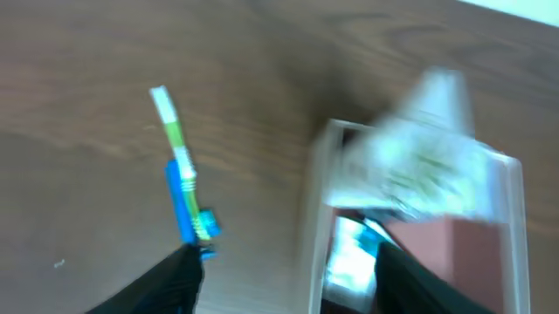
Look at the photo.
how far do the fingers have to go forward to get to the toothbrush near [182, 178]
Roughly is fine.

The toothbrush near [182, 178]: 0.20 meters.

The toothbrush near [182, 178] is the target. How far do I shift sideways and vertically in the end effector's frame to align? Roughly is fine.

It's 0.11 meters to the left and 0.09 meters down in the gripper's frame.

